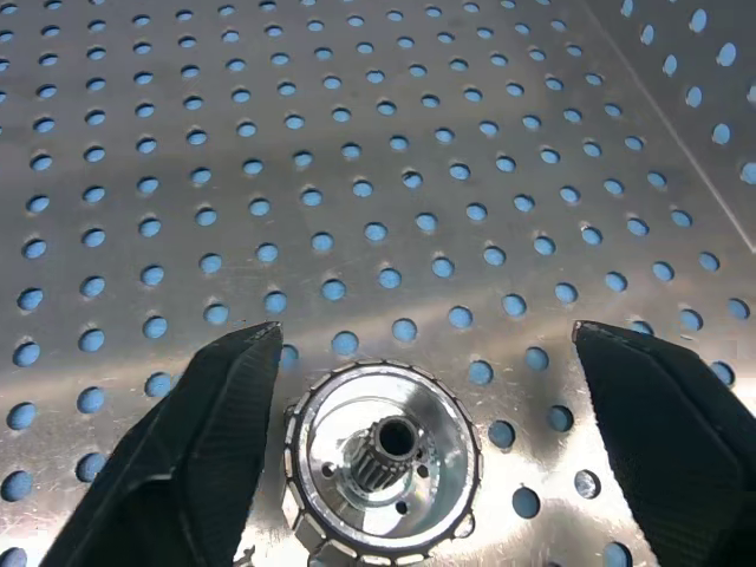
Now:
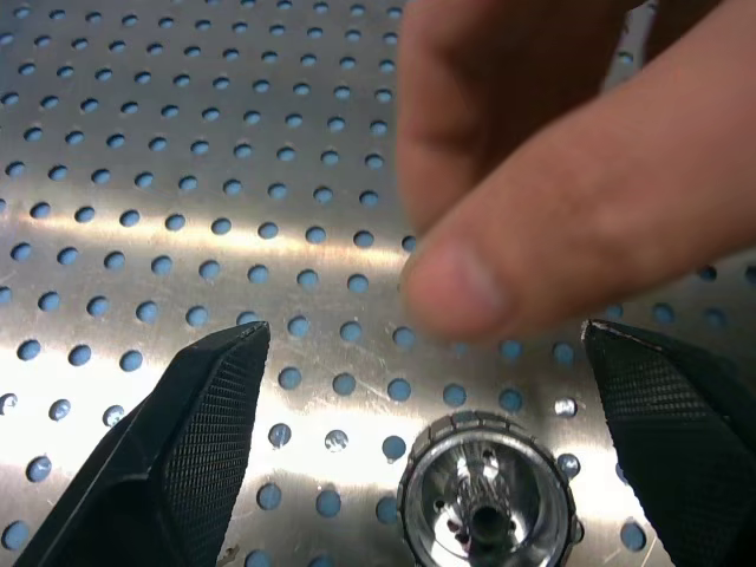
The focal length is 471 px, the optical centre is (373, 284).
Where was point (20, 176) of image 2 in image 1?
out of view
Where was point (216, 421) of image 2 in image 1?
on the gripper
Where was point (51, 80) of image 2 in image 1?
out of view
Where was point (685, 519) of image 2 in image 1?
on the gripper
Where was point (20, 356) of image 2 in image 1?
out of view
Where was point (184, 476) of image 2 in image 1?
on the gripper
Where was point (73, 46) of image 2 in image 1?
out of view
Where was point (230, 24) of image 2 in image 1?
out of view
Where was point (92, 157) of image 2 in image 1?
out of view
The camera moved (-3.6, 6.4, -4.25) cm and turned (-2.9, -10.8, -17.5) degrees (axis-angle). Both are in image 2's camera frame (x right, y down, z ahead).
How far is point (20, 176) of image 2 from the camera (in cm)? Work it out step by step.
Same point in image 1: out of view, so can't triangulate
Depth by eye ≈ 17.3 cm
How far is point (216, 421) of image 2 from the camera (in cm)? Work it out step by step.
Same point in image 1: it moves with the camera, so can't triangulate
Depth by eye ≈ 7.4 cm
